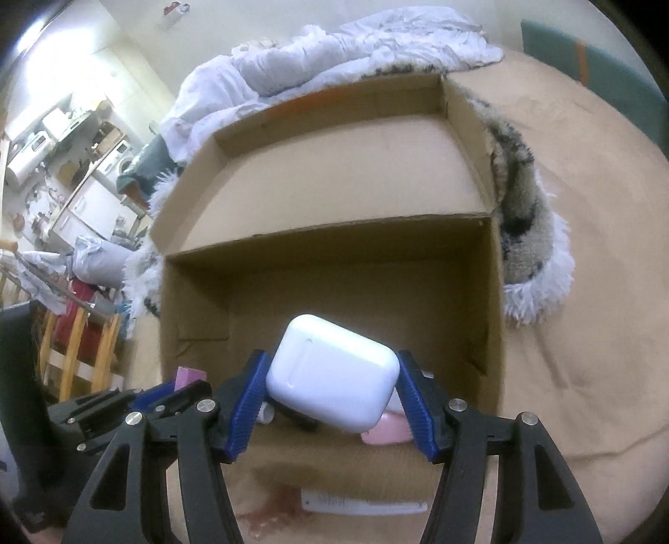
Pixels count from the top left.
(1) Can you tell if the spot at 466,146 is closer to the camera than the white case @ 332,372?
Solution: no
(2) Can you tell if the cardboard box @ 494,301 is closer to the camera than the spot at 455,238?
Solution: yes
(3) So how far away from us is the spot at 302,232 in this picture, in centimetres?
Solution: roughly 16.5 cm
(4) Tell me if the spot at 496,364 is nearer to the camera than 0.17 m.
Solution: yes
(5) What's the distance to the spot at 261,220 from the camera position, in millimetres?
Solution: roughly 182 mm
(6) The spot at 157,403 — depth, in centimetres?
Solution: roughly 12.7 cm
